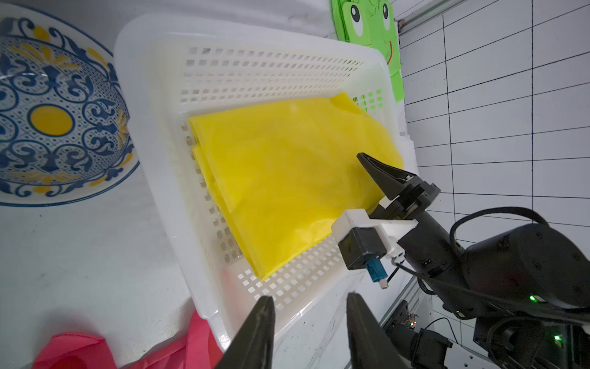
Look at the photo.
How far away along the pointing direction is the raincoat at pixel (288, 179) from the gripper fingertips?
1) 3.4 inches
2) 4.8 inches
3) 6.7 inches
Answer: 3) 6.7 inches
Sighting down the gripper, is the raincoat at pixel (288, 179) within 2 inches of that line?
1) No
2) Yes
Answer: 2) Yes
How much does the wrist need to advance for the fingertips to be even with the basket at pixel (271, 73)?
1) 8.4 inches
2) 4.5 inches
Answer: 1) 8.4 inches
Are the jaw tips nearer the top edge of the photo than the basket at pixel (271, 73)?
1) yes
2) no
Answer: 2) no
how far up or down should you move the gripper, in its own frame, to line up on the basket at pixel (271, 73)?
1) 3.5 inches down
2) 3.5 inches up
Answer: 2) 3.5 inches up
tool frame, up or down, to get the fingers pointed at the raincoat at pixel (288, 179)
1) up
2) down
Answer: 2) down
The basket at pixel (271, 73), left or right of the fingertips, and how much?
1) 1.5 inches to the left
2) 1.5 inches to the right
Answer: 1) 1.5 inches to the left
